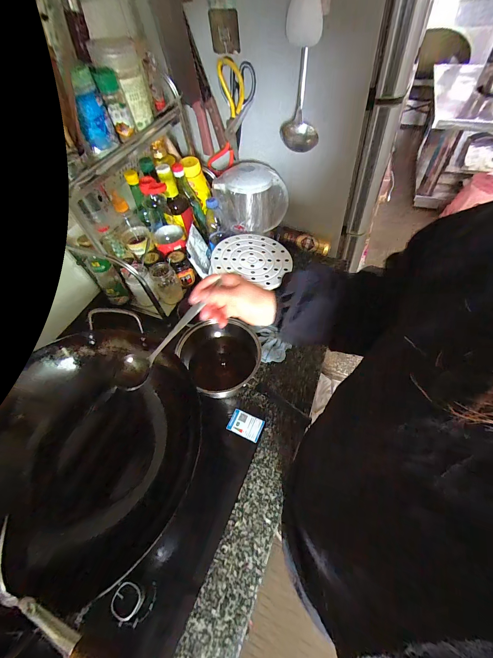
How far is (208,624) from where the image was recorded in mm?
407

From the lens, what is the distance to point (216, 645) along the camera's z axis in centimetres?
39.7

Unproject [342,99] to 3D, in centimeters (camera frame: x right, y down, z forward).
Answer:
(29.4, -70.1, 80.9)

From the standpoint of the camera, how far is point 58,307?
64.2cm

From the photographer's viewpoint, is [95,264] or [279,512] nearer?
[279,512]

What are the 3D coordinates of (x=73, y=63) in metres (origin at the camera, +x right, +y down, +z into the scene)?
(-0.286, -0.439, 0.439)

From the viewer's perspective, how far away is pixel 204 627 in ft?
1.333

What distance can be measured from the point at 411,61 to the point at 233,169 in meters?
0.592

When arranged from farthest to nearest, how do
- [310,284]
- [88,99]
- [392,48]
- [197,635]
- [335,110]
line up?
[335,110], [392,48], [88,99], [197,635], [310,284]

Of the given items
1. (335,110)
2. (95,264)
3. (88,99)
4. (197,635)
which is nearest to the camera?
(197,635)

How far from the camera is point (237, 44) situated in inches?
24.05

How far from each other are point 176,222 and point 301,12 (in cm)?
50.4

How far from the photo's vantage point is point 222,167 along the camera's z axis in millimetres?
814

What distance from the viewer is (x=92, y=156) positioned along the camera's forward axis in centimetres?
51.7

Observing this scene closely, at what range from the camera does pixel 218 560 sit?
1.473 ft

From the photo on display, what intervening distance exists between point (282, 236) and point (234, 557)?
835mm

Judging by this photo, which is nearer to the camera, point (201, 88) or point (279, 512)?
point (279, 512)

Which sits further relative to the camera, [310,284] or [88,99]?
[88,99]

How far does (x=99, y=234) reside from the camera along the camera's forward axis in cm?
61.9

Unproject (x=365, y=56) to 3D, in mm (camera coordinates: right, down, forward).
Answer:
(304, -696, 677)

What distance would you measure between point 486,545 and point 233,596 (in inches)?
18.03

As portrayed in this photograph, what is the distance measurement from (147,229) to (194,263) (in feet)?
0.545

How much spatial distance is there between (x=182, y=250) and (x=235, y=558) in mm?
684
